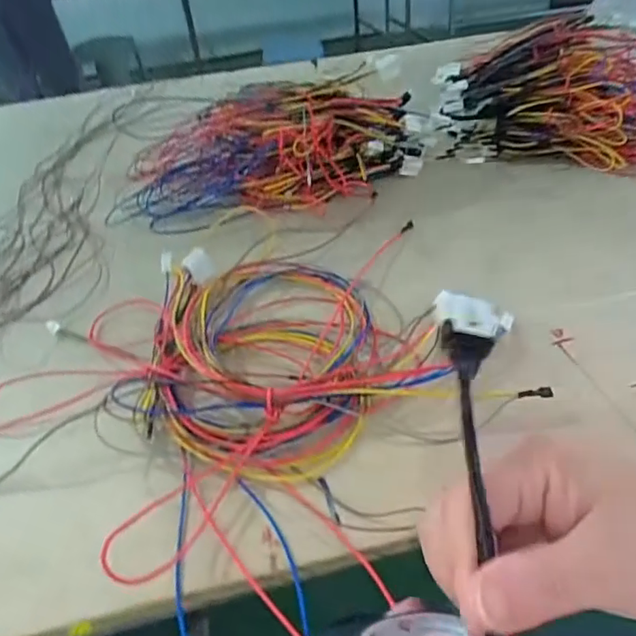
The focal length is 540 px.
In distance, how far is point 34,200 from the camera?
2.510 feet

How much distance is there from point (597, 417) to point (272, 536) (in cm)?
23.7

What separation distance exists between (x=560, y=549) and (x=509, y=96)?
2.306ft

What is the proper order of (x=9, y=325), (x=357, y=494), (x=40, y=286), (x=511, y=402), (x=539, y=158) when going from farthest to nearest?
(x=539, y=158) > (x=40, y=286) > (x=9, y=325) > (x=511, y=402) > (x=357, y=494)

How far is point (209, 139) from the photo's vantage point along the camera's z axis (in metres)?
0.701

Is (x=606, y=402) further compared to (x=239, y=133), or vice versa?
(x=239, y=133)

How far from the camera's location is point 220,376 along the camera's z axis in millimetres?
399

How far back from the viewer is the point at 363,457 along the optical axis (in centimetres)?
36.5

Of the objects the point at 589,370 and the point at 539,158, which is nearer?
the point at 589,370

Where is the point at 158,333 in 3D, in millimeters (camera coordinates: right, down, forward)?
(-141, 14, 472)

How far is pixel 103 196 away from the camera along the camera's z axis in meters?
0.709

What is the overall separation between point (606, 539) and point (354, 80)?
62.6 cm

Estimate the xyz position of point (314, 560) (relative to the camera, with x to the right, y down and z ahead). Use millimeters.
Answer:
(-2, 141, 313)

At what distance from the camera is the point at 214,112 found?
2.251ft

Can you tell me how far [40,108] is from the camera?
3.497 feet

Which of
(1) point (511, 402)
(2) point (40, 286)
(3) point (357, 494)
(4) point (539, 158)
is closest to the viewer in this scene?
(3) point (357, 494)

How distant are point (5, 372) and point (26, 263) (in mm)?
188

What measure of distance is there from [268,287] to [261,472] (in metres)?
0.213

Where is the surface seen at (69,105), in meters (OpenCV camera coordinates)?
(-0.507, -0.433, 1.093)

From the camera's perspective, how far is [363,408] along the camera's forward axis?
1.313 feet

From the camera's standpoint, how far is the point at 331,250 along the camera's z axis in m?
0.571

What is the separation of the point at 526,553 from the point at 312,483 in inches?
7.49

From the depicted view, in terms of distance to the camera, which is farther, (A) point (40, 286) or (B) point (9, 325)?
(A) point (40, 286)
